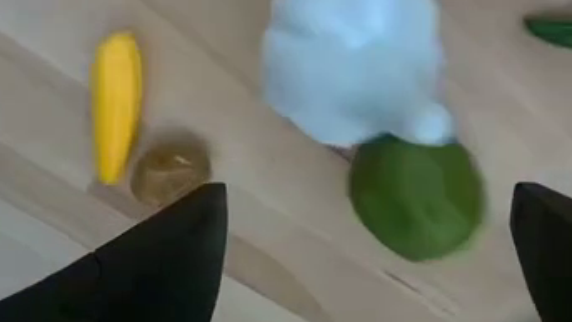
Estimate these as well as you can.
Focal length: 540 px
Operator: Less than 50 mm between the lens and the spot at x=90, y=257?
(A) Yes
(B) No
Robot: (B)
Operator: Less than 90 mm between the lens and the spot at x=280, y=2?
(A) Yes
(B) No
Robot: (B)
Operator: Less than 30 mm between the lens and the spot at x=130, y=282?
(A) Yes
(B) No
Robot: (B)
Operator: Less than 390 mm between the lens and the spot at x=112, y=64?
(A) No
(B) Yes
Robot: (B)
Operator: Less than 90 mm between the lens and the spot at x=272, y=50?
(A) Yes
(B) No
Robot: (B)
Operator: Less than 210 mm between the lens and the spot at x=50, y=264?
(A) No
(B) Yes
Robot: (A)
